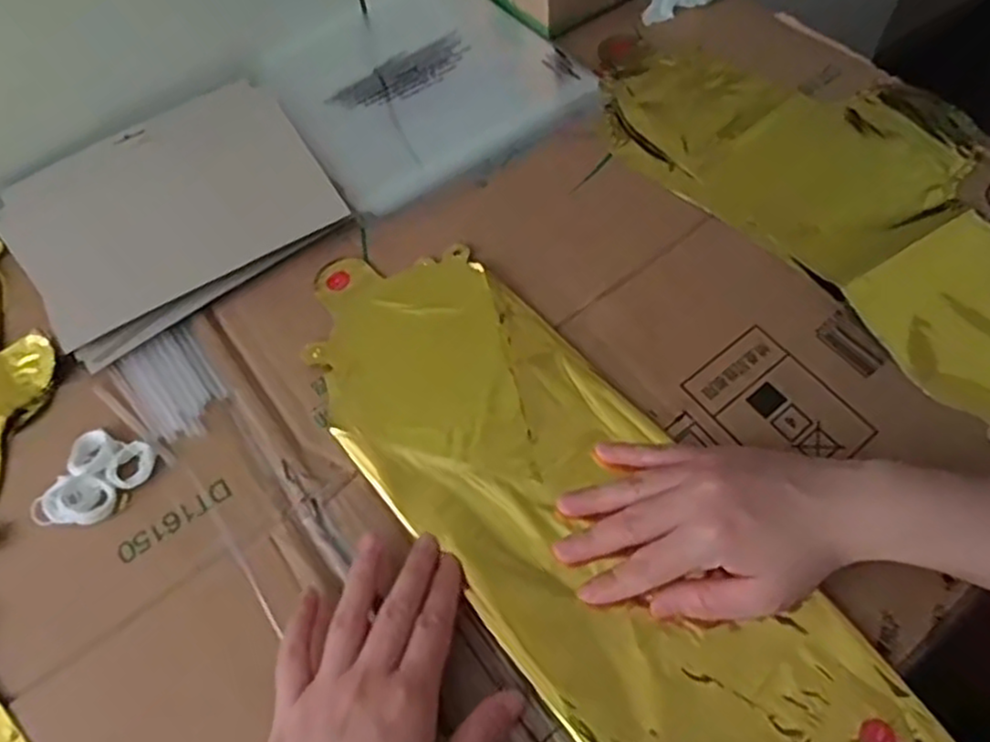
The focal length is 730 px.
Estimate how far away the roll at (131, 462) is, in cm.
41.0
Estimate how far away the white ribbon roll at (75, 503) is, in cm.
40.2
